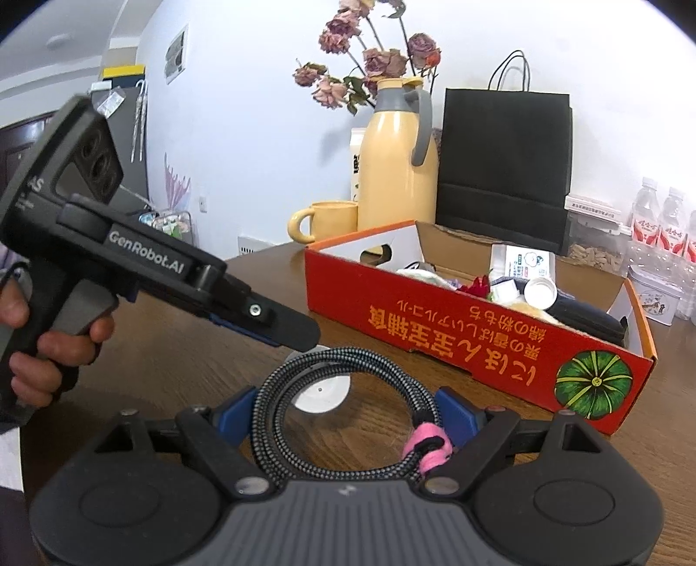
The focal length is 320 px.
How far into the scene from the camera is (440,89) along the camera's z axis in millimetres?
579

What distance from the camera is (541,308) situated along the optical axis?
0.784ft

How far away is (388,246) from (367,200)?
0.465ft

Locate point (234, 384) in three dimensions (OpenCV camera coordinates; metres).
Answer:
(-0.089, 0.055, 0.238)

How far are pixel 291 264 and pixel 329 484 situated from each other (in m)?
0.468

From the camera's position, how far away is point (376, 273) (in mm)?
267

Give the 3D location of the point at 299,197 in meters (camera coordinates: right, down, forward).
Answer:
(-0.164, -0.385, 1.016)

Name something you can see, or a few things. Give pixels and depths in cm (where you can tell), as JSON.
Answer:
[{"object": "pink tie", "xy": [436, 459]}, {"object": "yellow jug", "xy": [396, 173], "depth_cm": 47.4}, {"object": "coiled braided cable", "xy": [348, 370]}]

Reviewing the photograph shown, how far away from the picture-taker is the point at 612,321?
0.200 meters

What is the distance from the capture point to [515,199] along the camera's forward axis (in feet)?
1.582

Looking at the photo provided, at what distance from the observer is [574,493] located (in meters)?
0.044

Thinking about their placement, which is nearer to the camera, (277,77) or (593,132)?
(593,132)

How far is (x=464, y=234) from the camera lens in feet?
1.401

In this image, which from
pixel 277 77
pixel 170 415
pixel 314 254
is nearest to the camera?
pixel 170 415

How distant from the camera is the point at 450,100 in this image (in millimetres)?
496

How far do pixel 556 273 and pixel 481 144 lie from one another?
0.290m

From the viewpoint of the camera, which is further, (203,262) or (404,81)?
(404,81)

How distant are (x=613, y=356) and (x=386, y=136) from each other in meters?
0.449
